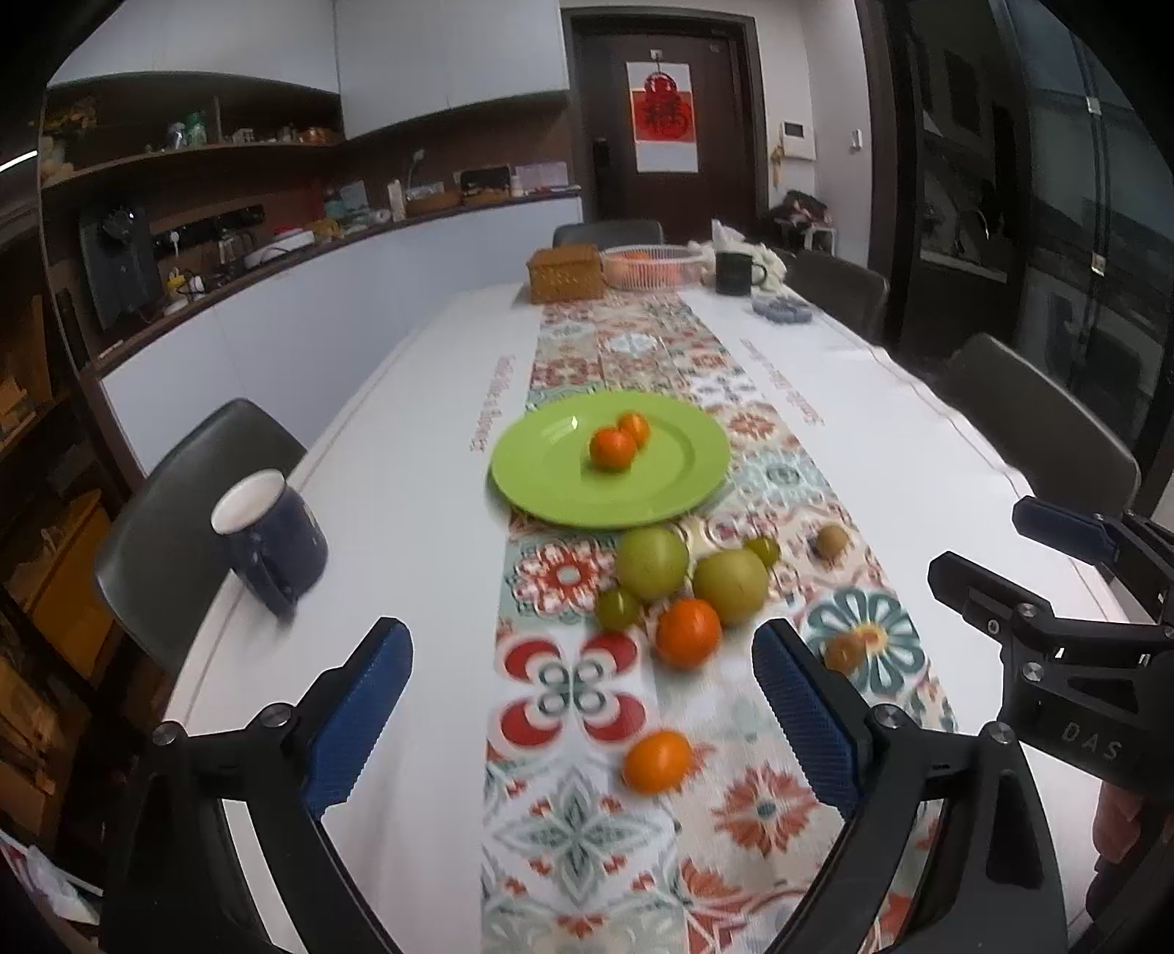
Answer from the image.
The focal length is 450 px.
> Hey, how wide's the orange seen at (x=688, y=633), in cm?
4.2 cm.
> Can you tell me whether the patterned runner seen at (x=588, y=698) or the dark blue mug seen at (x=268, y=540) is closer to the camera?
The patterned runner.
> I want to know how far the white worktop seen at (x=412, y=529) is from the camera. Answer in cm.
38.0 cm.
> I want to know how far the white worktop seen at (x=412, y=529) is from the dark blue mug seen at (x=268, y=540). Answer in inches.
5.1 in.
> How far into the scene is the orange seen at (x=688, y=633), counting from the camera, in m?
0.238 m.
